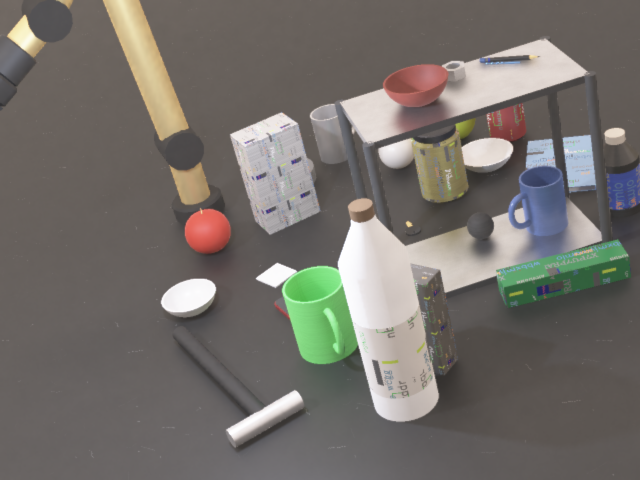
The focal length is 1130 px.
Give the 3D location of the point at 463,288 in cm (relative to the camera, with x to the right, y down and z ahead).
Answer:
(21.6, 7.3, 169.8)

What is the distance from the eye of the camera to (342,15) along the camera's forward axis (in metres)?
2.788

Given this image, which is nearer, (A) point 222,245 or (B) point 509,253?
(B) point 509,253

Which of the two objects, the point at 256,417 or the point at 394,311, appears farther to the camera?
the point at 256,417

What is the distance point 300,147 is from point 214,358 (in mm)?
444

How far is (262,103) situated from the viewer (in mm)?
2450

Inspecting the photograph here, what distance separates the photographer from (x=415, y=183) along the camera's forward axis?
201.1cm

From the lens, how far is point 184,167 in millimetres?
2002

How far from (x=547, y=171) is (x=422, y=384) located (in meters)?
0.474

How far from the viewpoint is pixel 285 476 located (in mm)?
1452

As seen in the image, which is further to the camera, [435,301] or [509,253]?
[509,253]

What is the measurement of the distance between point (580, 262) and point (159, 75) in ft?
2.558

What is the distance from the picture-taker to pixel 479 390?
4.950 feet

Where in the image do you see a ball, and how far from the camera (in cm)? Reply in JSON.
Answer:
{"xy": [397, 154], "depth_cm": 202.8}

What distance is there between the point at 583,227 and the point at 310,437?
0.568 m

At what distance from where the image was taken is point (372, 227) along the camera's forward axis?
4.487ft

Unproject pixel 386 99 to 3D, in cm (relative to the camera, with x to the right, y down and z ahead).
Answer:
(9.7, -20.5, 165.0)

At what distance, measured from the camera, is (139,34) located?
6.173ft
